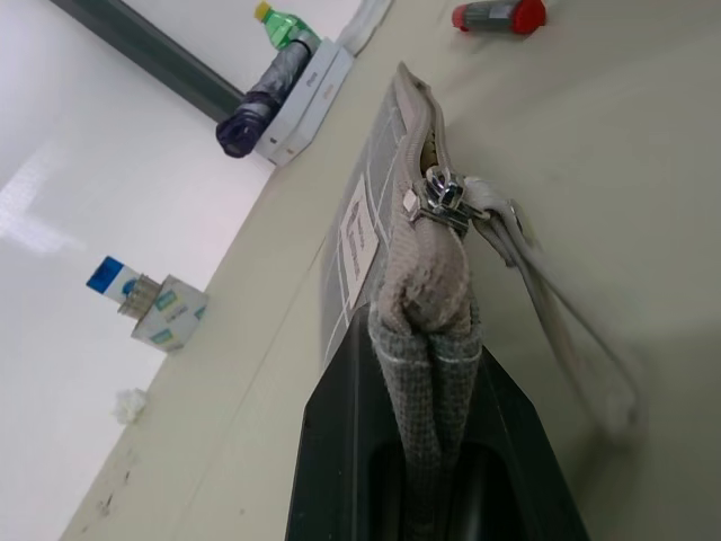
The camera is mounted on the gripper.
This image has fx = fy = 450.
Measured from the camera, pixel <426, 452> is 6 centimetres away.
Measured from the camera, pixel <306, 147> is 58 centimetres away.
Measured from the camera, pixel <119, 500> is 41 centimetres away.
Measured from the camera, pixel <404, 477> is 6 centimetres away.
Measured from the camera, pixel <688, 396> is 8 centimetres away.
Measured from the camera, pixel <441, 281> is 6 centimetres away.
